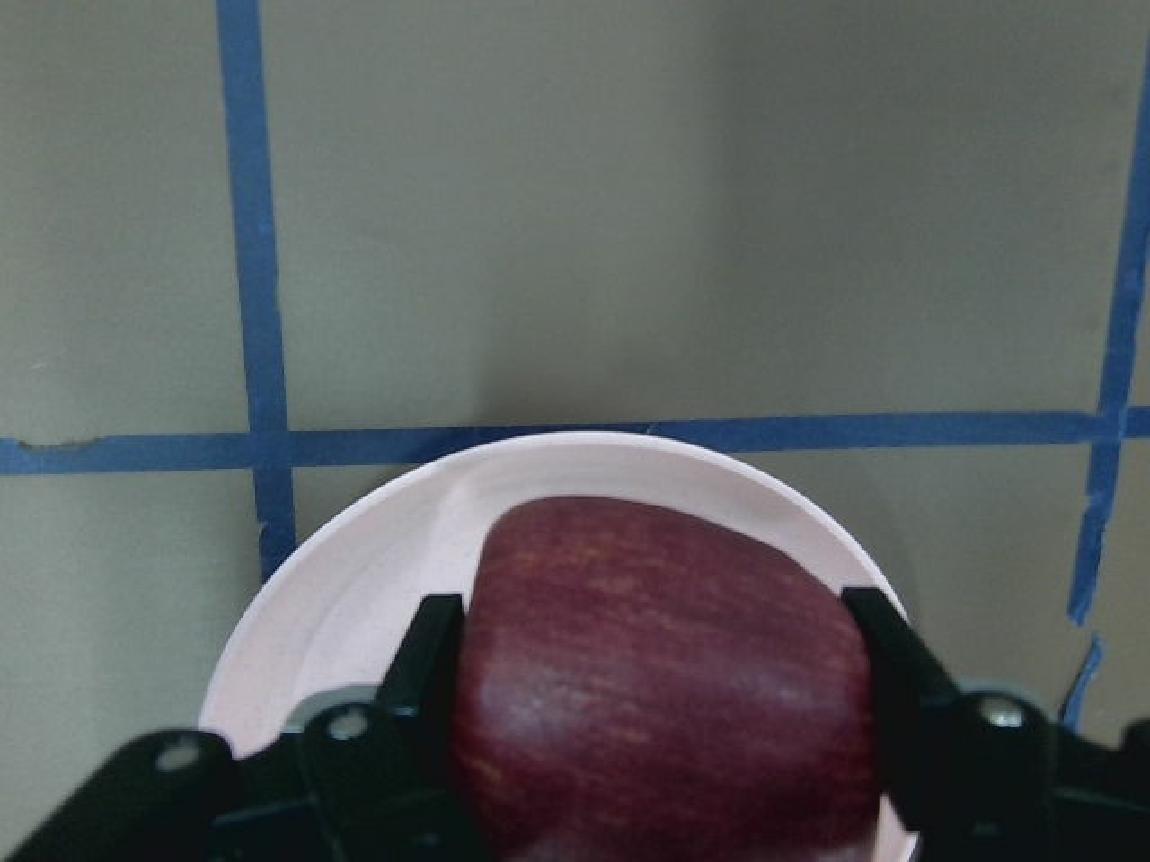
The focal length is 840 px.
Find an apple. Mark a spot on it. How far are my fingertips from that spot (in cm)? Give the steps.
Where the fingertips would meet: pixel (650, 631), depth ≈ 15.9 cm
Apple: pixel (665, 690), depth ≈ 12.5 cm
Forward = object depth - fingertip depth = 12.5 - 15.9 = -3.4 cm
Right of the fingertips ≈ 0.0 cm
Down from the fingertips ≈ 0.0 cm
Straight-line distance = sqrt(forward^2 + right^2 + down^2) = sqrt((-3.4)^2 + 0.0^2 + 0.0^2) = 3.4 cm
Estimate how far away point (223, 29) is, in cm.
20.0
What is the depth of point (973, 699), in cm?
11.1
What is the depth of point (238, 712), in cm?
21.6
